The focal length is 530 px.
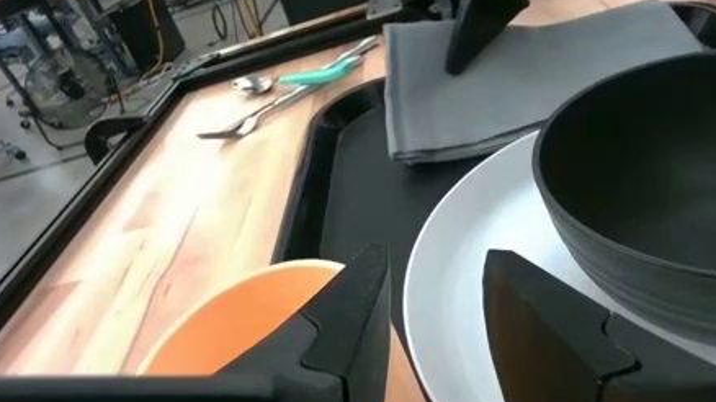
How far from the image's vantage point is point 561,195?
0.740 feet

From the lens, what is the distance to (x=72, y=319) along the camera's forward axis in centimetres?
39.0

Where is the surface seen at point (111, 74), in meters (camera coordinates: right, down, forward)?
(-1.658, -0.859, 3.624)

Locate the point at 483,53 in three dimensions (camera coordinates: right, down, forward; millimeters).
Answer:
(102, -120, 420)

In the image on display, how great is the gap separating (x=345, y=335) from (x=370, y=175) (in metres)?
0.34

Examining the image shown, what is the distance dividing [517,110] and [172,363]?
298 mm

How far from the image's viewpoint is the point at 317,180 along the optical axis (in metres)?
0.41

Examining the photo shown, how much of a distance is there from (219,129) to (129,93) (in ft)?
11.01

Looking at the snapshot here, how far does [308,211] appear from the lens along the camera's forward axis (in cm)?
37.6

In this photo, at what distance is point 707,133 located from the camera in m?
0.25

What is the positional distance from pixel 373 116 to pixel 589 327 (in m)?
0.43

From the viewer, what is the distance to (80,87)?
357.4 cm

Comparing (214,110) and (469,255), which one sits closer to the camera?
(469,255)

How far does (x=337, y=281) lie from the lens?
0.288 feet

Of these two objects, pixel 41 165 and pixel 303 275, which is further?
pixel 41 165

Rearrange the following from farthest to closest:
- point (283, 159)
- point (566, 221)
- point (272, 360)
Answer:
point (283, 159) → point (566, 221) → point (272, 360)

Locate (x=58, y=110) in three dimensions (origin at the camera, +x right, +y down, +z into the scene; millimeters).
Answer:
(-1993, -608, 3598)

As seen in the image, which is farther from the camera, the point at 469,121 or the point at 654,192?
the point at 469,121

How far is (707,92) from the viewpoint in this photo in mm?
245

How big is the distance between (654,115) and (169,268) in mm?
335

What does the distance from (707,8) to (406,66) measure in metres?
0.26

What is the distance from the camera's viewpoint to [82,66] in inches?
140.25

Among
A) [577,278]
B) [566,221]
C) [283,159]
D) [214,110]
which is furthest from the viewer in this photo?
[214,110]
